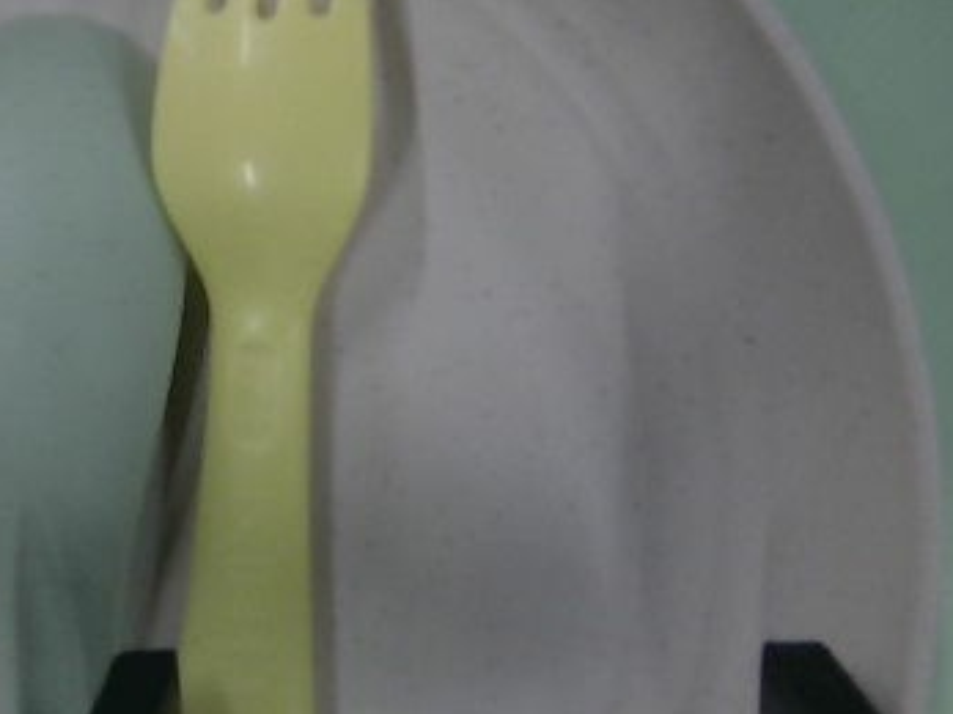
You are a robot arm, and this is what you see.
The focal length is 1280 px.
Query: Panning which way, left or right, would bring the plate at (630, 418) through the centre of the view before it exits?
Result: Right
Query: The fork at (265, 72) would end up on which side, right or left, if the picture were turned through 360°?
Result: Left
